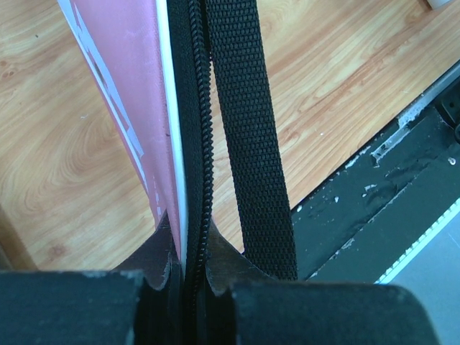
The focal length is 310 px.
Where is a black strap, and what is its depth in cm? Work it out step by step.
Position in the image: (236, 41)
Edges: (227, 143), (276, 135)
Apparent span = √((276 - 227)² + (143 - 135)²) = 50 px
Actual span ≈ 1.7 cm
Depth = focal length · actual span / apparent span = 310 · 1.7 / 50 = 10.5 cm
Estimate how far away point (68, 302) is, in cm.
3.1
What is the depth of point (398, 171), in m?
0.34
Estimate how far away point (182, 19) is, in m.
0.09
